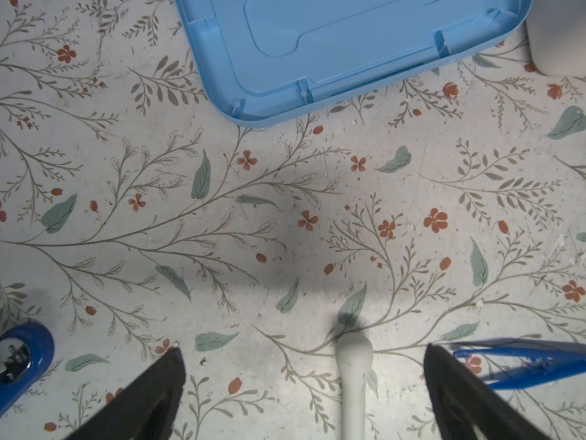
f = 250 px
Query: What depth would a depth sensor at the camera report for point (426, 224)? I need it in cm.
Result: 17.5 centimetres
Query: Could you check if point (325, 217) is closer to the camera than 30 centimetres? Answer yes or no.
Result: yes
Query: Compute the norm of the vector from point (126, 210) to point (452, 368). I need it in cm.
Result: 21.5 centimetres
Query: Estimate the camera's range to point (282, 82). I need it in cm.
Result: 18.6 centimetres
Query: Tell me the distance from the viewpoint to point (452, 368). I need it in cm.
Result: 7.6 centimetres
